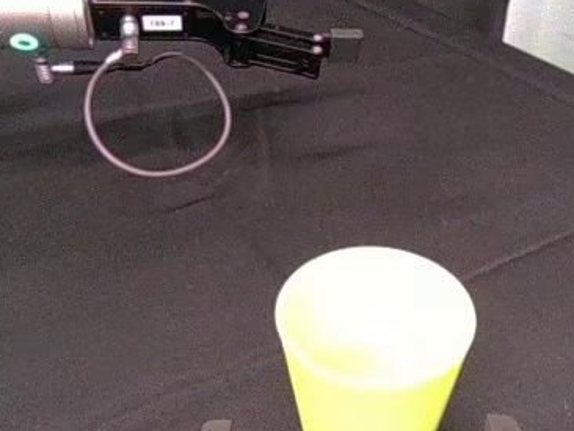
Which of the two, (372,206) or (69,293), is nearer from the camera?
(69,293)

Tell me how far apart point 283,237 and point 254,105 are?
17.9 cm

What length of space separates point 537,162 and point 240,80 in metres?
0.263

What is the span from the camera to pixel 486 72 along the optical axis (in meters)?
0.549

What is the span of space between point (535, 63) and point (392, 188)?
261 millimetres

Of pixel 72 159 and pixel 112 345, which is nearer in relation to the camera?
pixel 112 345

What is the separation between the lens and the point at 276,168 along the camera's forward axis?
16.89 inches

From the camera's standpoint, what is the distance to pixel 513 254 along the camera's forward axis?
34.4 cm

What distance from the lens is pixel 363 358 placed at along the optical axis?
232 mm

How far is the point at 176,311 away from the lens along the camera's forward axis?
12.52 inches

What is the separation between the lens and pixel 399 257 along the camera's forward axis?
0.218m

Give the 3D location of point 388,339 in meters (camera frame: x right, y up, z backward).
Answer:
(0.038, -0.047, -0.229)

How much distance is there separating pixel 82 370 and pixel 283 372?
3.67 inches

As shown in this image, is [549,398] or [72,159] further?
[72,159]

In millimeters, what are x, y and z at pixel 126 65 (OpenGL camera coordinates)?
(-93, 87, -366)

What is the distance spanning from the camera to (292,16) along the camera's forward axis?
688 mm

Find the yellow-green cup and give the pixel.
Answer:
(374, 373)

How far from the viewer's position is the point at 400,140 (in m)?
0.455
